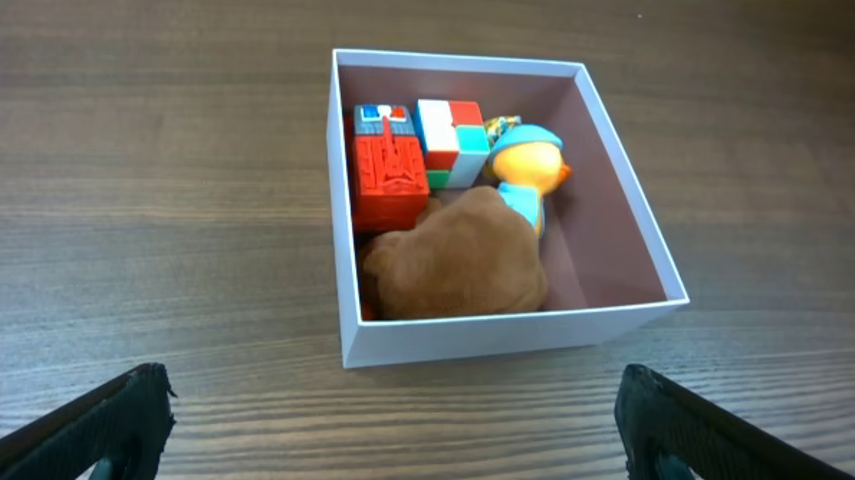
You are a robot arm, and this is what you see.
[INFO] fingers to the blue cap at (525,134) forward along the approach axis: 26 cm
[INFO] the blue cap at (525,134) L/R of the jaws: right
[INFO] the brown plush toy at (450,269) fingertip range: 17 cm
